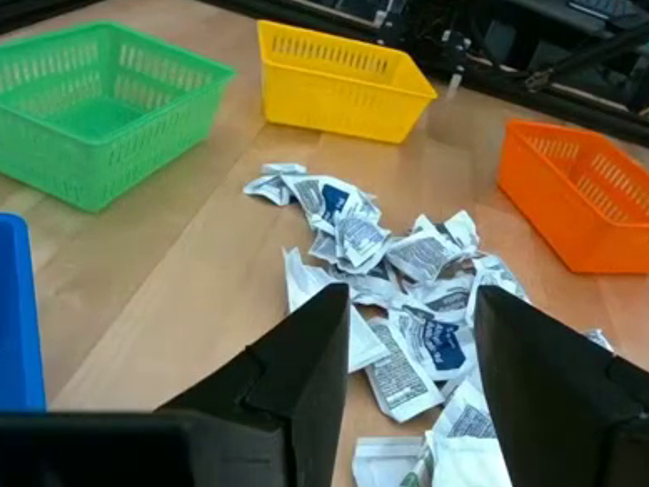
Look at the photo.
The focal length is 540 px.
If the robot picked up the green bin at column 79, row 104, it would carry it to the white packet at column 402, row 386 by moving it to the right in the frame.
Pushing the green bin at column 79, row 104 to the white packet at column 402, row 386 moves it, in depth from the camera, closer
Left/right direction to push the yellow bin at column 346, row 87 to the green bin at column 79, row 104: left.
Pushing the yellow bin at column 346, row 87 to the white packet at column 402, row 386 moves it, in depth from the camera, closer
For the green bin at column 79, row 104 versus the white packet at column 402, row 386 in the camera frame, the vertical direction is up.
